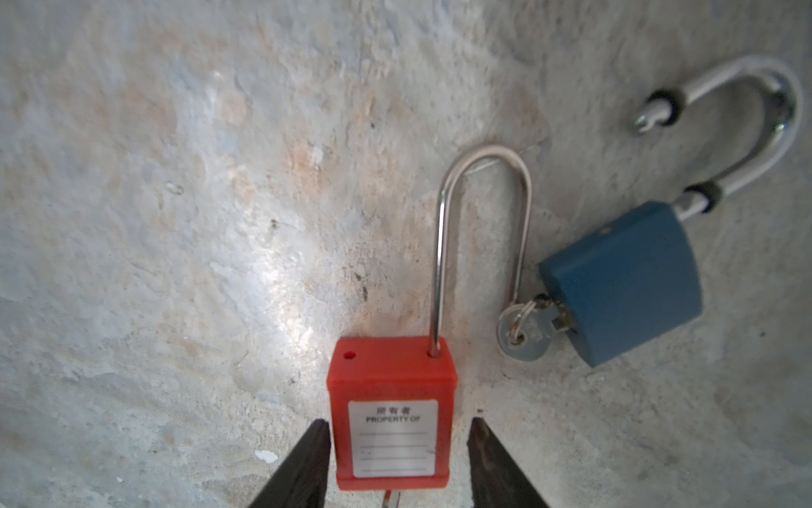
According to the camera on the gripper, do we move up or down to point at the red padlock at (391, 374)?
up
